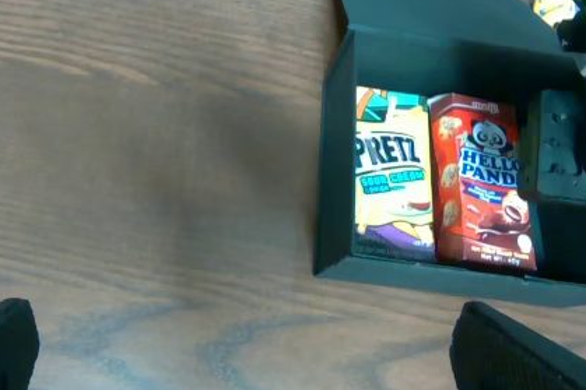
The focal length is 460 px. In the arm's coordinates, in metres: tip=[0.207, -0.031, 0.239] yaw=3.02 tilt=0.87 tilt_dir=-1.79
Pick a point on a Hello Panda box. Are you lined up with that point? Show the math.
Hello Panda box: at (484, 235)
Spot straight below the gripper: (198, 351)
Offset right in the image ≈ 0.202 m
Offset up in the image ≈ 0.078 m
Image right, in the arm's axes = (cos(yaw), sin(yaw)) = (cos(3.02), sin(3.02)) = (-0.993, 0.121)
Image up, in the arm's axes = (-sin(yaw), cos(yaw)) = (-0.121, -0.993)
Move = offset right × image right + offset up × image up = 0.202 × (-0.993, 0.121) + 0.078 × (-0.121, -0.993) = (-0.210, -0.053) m
New position = tip + move = (0.207, -0.031) + (-0.210, -0.053) = (-0.003, -0.084) m
Length of the move = √((-0.210)² + (-0.053)²) = 0.217 m
Lined up (within 0.02 m)? 0.217 ≥ 0.02, so no
